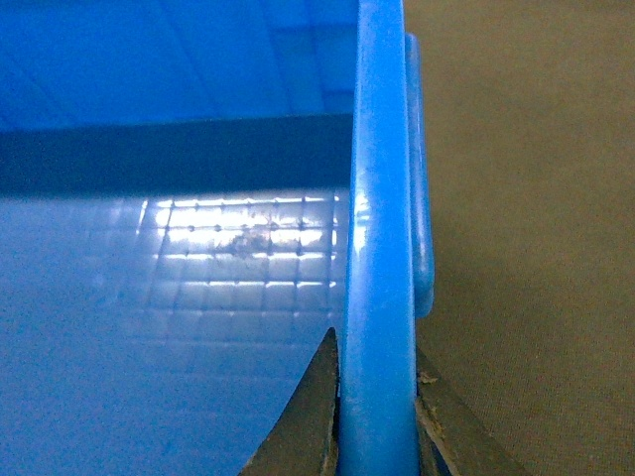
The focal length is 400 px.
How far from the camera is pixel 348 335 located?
3.17 inches

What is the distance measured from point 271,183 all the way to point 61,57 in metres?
0.169

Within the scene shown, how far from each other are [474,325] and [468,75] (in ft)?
1.011

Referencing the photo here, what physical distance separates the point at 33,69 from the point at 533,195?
1.352 ft

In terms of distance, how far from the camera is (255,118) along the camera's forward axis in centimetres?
31.6

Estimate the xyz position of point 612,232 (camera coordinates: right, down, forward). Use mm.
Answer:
(239, -11, 327)

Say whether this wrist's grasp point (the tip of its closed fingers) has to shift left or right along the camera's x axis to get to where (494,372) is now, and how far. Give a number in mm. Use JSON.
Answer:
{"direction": "right", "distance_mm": 107}

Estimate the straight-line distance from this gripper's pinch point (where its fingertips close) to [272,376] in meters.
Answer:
0.153

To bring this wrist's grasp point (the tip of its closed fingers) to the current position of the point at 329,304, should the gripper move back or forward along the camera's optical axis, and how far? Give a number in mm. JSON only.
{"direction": "forward", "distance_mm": 151}

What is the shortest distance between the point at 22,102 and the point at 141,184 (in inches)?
4.58

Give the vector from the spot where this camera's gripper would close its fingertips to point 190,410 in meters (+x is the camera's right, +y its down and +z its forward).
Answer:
(-0.088, 0.075, 0.135)

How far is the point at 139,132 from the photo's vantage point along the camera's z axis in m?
0.331

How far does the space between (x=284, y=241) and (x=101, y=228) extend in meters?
0.146

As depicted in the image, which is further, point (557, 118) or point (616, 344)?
point (557, 118)

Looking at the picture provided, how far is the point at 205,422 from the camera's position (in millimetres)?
231

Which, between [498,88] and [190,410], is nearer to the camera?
[190,410]

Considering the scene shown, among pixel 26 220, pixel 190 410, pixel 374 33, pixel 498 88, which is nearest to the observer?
pixel 374 33

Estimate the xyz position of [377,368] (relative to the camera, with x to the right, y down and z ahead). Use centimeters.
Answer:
(1.1, 2.4, 7.8)

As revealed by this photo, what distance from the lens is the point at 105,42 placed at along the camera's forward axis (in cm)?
26.2

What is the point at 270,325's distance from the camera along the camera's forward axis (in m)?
0.254

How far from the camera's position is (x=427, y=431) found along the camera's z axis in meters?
0.069

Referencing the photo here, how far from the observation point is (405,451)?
72mm

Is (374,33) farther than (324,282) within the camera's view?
No

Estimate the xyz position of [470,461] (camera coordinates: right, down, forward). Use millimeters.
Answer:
(23, 34, 62)

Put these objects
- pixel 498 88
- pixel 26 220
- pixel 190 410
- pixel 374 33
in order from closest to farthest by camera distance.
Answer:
pixel 374 33 < pixel 190 410 < pixel 26 220 < pixel 498 88

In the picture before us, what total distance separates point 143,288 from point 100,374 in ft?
0.200

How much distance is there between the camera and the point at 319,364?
81 mm
